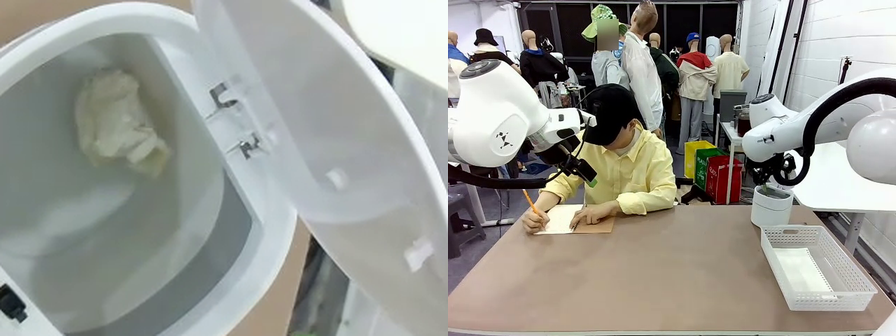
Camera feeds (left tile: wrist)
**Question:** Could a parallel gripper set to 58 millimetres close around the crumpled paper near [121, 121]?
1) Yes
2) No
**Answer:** 1

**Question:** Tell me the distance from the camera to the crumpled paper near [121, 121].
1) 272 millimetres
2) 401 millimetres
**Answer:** 1

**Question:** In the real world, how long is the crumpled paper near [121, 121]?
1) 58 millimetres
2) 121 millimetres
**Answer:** 1

